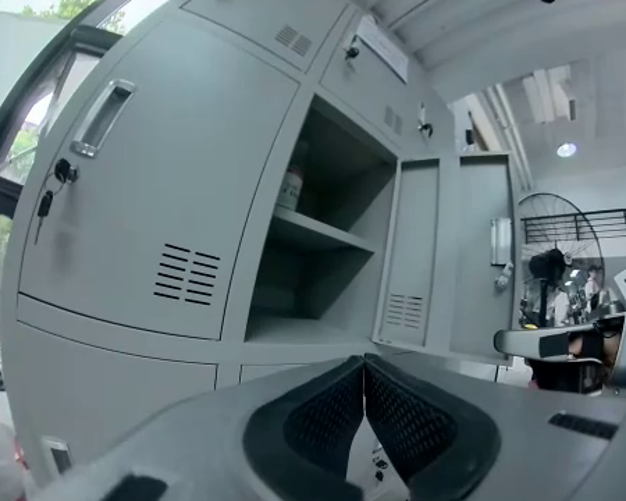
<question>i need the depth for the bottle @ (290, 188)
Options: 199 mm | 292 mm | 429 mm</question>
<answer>429 mm</answer>
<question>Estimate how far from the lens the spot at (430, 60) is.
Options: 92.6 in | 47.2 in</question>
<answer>47.2 in</answer>
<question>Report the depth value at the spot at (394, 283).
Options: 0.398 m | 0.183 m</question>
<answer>0.398 m</answer>
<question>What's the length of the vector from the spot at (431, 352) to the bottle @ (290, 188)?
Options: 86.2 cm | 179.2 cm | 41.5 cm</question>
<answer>41.5 cm</answer>
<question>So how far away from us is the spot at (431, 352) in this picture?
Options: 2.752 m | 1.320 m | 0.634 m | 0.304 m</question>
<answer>0.304 m</answer>
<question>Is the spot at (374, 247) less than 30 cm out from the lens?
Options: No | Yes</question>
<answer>No</answer>
